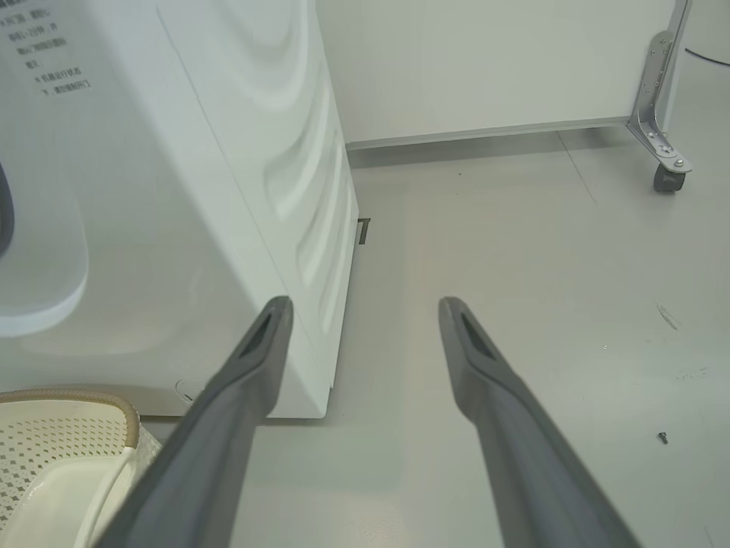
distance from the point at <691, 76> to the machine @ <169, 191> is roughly 143.3 centimetres
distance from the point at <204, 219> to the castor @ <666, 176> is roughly 81.1 centimetres
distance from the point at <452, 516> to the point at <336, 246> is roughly 38.8 centimetres
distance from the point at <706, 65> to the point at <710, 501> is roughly 130.0 centimetres
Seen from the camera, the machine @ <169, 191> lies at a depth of 22.5 centimetres.
